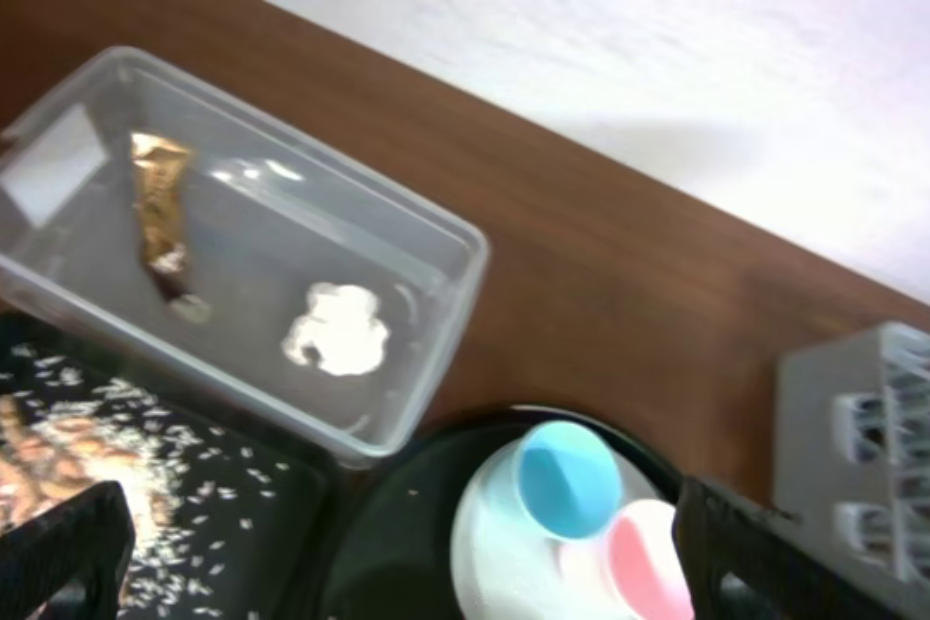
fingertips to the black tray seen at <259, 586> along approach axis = 19 cm
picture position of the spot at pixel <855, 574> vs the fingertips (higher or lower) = lower
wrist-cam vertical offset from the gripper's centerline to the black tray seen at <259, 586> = 27 cm down
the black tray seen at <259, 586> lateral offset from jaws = 10 cm to the left
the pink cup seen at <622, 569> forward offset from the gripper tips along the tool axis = 18 cm
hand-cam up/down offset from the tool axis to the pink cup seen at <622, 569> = 24 cm down
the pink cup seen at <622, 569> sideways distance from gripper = 14 cm to the right
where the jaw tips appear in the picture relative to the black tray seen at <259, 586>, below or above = above
